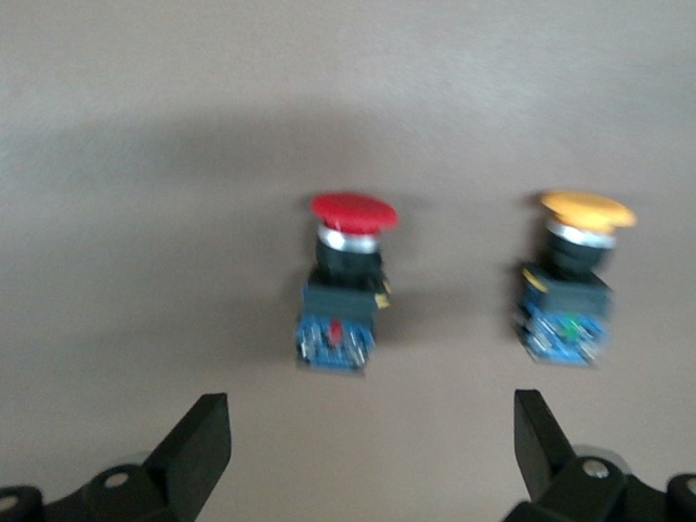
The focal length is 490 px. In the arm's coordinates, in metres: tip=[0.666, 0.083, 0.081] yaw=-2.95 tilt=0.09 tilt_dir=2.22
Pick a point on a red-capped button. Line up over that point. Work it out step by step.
Red-capped button: at (344, 284)
Going straight down, the gripper lands at: (373, 331)
Gap right in the image ≈ -0.012 m
Gap up in the image ≈ 0.021 m
Image right, in the arm's axes = (cos(yaw), sin(yaw)) = (cos(-2.95), sin(-2.95)) = (-0.982, -0.190)
Image up, in the arm's axes = (-sin(yaw), cos(yaw)) = (0.190, -0.982)
Move = gap right * image right + gap up * image up = -0.012 * (-0.982, -0.190) + 0.021 * (0.190, -0.982) = (0.016, -0.018) m
Target = tip + move = (0.666, 0.083) + (0.016, -0.018) = (0.682, 0.065) m
Distance to move = sqrt(0.016^2 + (-0.018)^2) = 0.024 m
Already lined up (within 0.02 m)? 0.024 >= 0.02, so no
